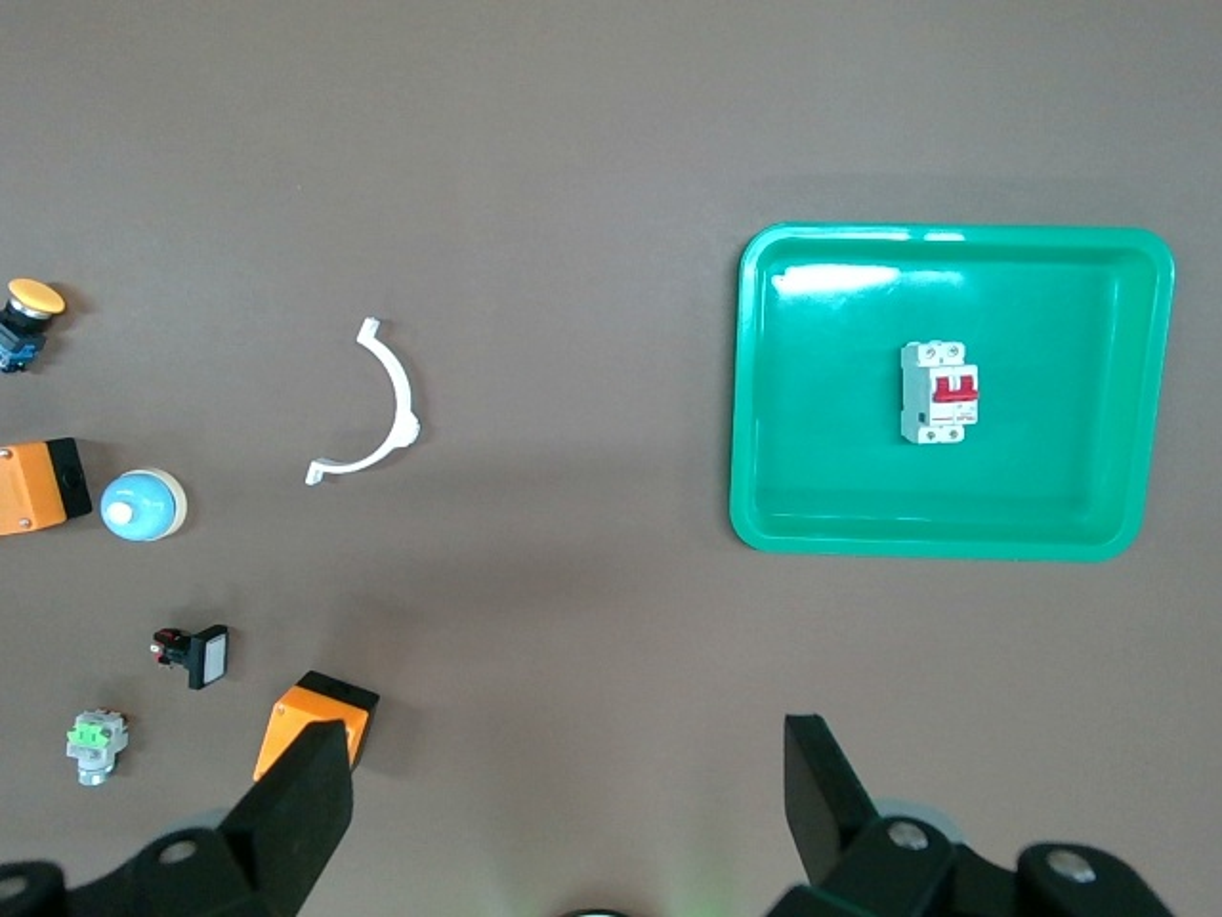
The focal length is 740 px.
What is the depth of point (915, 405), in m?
0.573
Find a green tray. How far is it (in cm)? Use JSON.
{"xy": [766, 476], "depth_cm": 62.5}
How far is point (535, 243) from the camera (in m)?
0.606
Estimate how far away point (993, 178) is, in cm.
57.8
